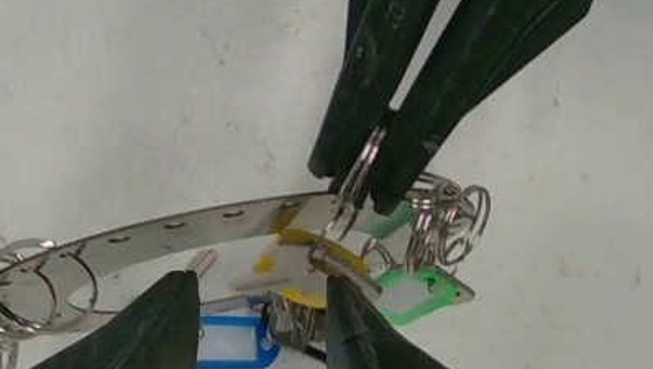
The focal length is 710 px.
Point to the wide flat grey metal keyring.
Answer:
(153, 236)

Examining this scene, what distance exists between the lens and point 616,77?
1.341 ft

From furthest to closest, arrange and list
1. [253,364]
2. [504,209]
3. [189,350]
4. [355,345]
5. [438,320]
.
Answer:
[504,209]
[438,320]
[253,364]
[189,350]
[355,345]

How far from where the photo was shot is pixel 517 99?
1.262ft

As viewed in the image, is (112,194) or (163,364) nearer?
(163,364)

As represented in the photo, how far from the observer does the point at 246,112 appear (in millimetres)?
339

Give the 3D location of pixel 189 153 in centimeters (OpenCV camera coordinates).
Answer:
(-6.3, -1.4, 32.4)

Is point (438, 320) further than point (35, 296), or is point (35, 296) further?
point (438, 320)

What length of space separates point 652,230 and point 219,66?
0.780 feet

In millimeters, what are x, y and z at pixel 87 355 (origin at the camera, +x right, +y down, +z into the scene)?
(-33, 23, 95)

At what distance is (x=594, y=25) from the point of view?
1.375 ft

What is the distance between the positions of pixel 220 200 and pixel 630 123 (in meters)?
0.233

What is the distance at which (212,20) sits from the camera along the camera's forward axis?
1.155ft

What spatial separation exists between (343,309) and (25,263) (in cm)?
7.1

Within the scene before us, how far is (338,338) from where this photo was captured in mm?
112

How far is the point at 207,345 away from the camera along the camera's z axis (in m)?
0.295

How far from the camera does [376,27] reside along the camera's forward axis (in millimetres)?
124

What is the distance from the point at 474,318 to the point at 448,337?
0.016m
